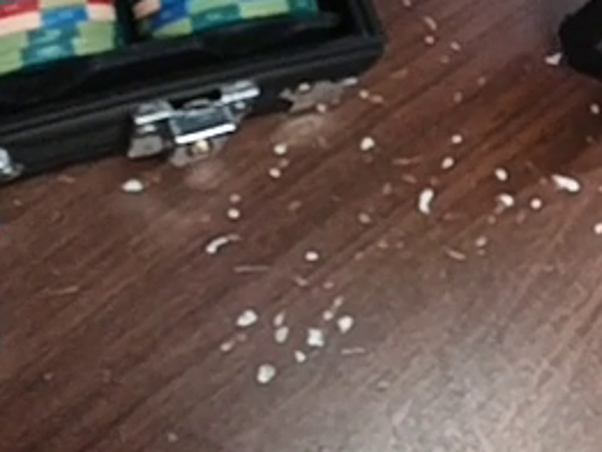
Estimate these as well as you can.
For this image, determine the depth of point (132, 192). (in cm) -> 17.9 centimetres
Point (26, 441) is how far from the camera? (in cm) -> 15.9 centimetres
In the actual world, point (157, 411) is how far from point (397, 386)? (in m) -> 0.058 metres
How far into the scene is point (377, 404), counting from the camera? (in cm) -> 18.3 centimetres
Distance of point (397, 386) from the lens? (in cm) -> 18.6 centimetres
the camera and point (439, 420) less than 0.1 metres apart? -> No
